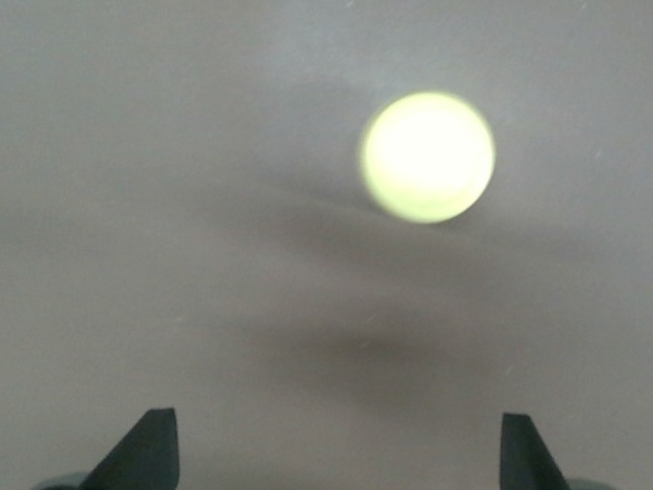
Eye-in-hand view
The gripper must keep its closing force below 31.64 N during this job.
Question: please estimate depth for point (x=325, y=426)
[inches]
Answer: Roughly 13.6 inches

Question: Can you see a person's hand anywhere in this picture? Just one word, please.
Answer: No

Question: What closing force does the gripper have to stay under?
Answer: 31.64 N

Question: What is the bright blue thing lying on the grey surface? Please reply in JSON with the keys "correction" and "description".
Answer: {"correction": "The bright thing is not blue; it is pale yellow-green.", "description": "a glowing-looking pale yellow-green object whose identity is unclear"}

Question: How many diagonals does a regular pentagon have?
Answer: A regular pentagon has five diagonals.

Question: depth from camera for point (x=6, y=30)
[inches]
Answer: Roughly 13.1 inches

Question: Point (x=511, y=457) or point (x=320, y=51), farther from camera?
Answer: Point (x=320, y=51)

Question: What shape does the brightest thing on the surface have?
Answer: It looks round, like a circle.

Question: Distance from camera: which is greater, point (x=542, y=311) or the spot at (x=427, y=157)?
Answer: Point (x=542, y=311)

